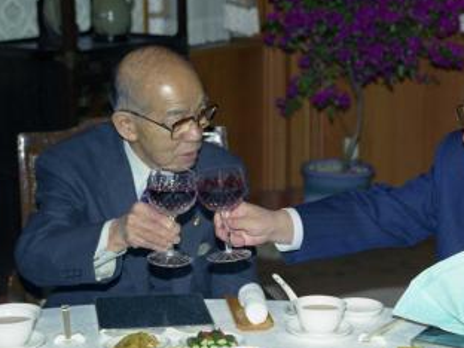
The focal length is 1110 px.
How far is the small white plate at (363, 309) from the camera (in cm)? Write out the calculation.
Opposite edges: (345, 308), (384, 308)
Physical size across the line of sight ≈ 9.2 cm
Size in pixels = 384 − 345 = 39 px
Depth = focal length × physical size / size in pixels = 1110 × 9.2 / 39 = 261.8 cm
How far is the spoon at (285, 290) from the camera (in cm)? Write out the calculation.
Opposite edges: (272, 273), (295, 306)
Physical size across the line of sight ≈ 9.6 cm
Size in pixels = √((295 − 272)² + (306 − 273)²) = 40 px
Depth = focal length × physical size / size in pixels = 1110 × 9.6 / 40 = 266.4 cm
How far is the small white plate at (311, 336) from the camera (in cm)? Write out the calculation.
Opposite edges: (286, 328), (352, 332)
Physical size across the line of sight ≈ 14.8 cm
Size in pixels = √((352 − 286)² + (332 − 328)²) = 66 px
Depth = focal length × physical size / size in pixels = 1110 × 14.8 / 66 = 248.9 cm
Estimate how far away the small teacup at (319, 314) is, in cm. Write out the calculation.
Opposite edges: (294, 306), (345, 306)
Physical size across the line of sight ≈ 11.2 cm
Size in pixels = 345 − 294 = 51 px
Depth = focal length × physical size / size in pixels = 1110 × 11.2 / 51 = 243.8 cm
